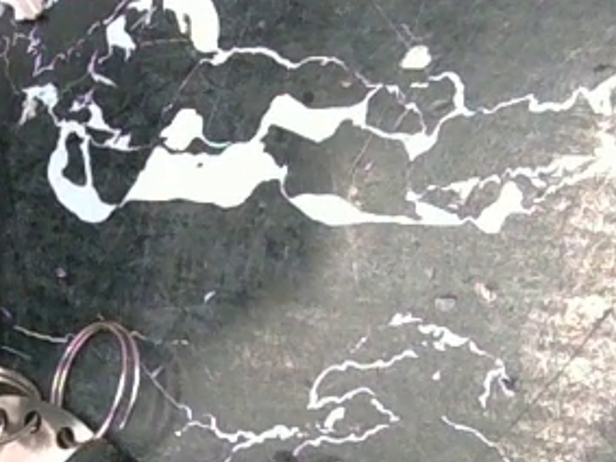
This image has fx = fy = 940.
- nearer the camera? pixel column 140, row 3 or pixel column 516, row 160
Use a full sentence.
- Comparing how far pixel column 140, row 3 and pixel column 516, row 160 are from the camera, the nearer is pixel column 516, row 160.
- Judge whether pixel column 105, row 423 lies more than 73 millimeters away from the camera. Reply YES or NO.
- YES
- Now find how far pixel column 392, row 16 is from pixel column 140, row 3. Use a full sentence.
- The direct distance between pixel column 140, row 3 and pixel column 392, row 16 works out to 51 millimeters.
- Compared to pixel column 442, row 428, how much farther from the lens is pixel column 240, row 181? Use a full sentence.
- Depth-wise, pixel column 240, row 181 exceeds pixel column 442, row 428 by 23 millimeters.
